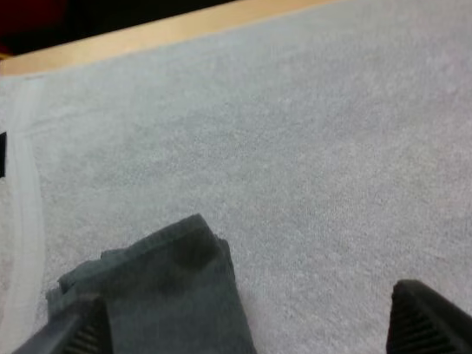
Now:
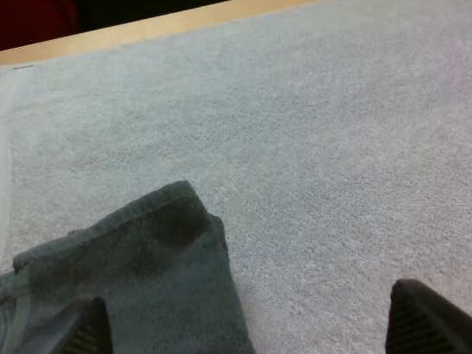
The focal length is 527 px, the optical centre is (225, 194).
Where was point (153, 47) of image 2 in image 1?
[154, 58]
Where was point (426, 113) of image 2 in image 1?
[396, 132]
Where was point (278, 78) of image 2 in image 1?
[269, 94]
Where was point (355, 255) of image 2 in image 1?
[335, 266]
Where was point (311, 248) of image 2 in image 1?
[300, 260]
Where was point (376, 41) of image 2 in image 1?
[355, 56]
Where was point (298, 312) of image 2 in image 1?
[291, 315]
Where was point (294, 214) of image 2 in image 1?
[286, 230]
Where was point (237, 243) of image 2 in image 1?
[239, 255]
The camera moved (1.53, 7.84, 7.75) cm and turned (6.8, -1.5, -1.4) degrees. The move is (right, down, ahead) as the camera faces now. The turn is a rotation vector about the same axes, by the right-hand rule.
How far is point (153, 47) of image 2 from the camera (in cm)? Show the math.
Same point in image 1: (154, 58)
Lens distortion: small
With the camera's turn undone = (154, 58) rotated by (-6.8, 1.5, 1.4) degrees = (172, 122)
Shift in y = 122 - 47 = 75 px
Pixels from centre = 122 - 194 = -72 px
Depth = (focal length * move down - pixels from centre * move ahead) / shift = (527 * 7.84 - (-72) * 7.75) / 75 = (4131.68 - (-558)) / 75 = 4689.68 / 75 = 62.5 cm
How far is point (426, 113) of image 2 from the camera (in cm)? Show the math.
Same point in image 1: (396, 132)
Lens distortion: small
With the camera's turn undone = (396, 132) rotated by (-6.8, 1.5, 1.4) degrees = (411, 199)
Shift in y = 199 - 113 = 86 px
Pixels from centre = 199 - 194 = 5 px
Depth = (focal length * move down - pixels from centre * move ahead) / shift = (527 * 7.84 - 5 * 7.75) / 86 = (4131.68 - 38.75) / 86 = 4092.93 / 86 = 47.6 cm
